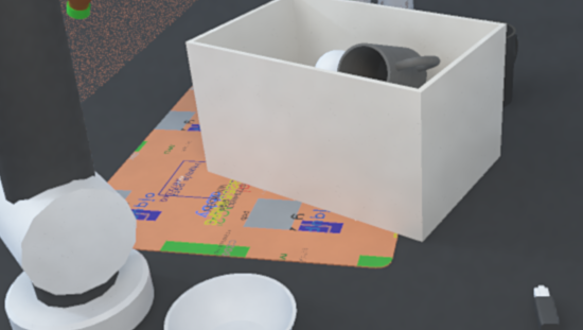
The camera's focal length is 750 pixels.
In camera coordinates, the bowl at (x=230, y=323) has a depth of 68.9 cm.
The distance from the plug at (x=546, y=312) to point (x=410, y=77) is 30.9 cm.
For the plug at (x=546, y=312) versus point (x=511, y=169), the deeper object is point (x=511, y=169).
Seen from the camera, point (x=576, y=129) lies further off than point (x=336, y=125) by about 17.3 cm.
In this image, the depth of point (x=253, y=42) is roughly 93.7 cm.
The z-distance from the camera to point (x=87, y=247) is 64.5 cm.
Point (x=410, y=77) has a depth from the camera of 83.3 cm.
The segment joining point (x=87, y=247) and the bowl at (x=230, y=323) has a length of 14.4 cm.
